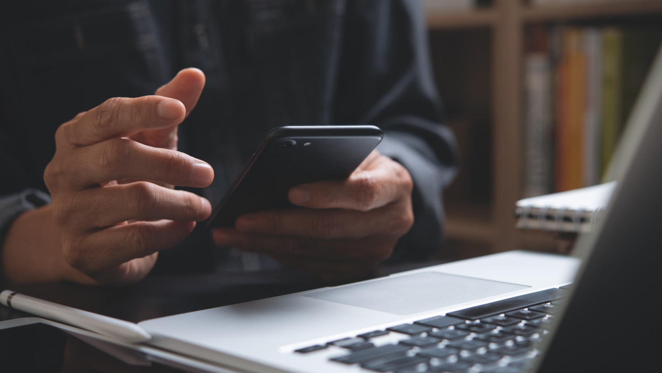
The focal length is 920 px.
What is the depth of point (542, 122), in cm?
121.1
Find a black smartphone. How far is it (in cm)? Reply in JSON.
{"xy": [294, 165], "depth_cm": 55.5}
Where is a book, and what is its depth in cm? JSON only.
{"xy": [538, 114], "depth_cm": 121.4}
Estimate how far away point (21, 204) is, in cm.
72.3
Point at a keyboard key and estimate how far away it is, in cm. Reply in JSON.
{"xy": [508, 305], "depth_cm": 50.1}
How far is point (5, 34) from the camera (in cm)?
79.6
